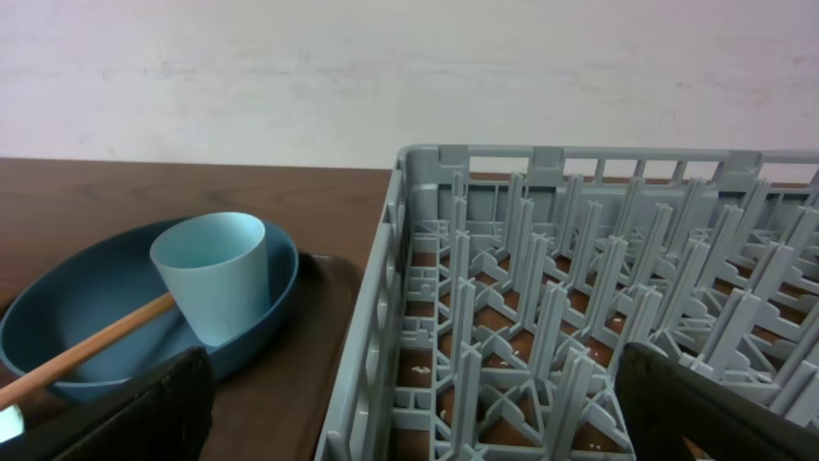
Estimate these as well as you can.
> What's the distance between the gripper's fingertips and the bowl located at (97, 287)?
(1) 0.174 metres
(2) 0.357 metres
(2)
> The gripper must shift which way to line up with the light blue cup located at (209, 254), left or right?
(1) left
(2) right
(1)
> Along the viewing direction, how far away is the light blue cup located at (209, 254)?
(1) 0.122 metres
(2) 0.319 metres
(3) 0.197 metres
(2)
